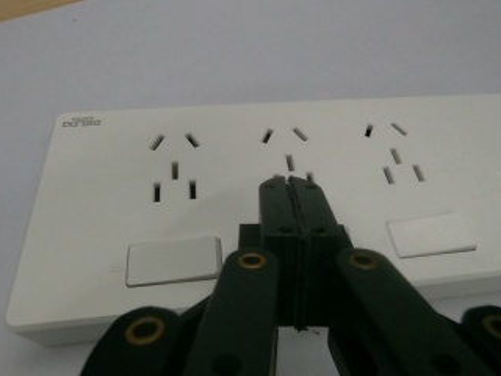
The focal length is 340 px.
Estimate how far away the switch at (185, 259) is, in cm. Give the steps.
Physical size ≈ 2.9 cm
Endpoints: (127, 266), (220, 256)
Size in pixels = √((220 − 127)² + (266 − 256)²) = 94 px
Distance = focal length × physical size ÷ size in pixels = 340 × 2.9 ÷ 94 = 10.5 cm
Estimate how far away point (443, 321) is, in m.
0.056
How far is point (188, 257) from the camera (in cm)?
10.8
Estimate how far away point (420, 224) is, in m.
0.120
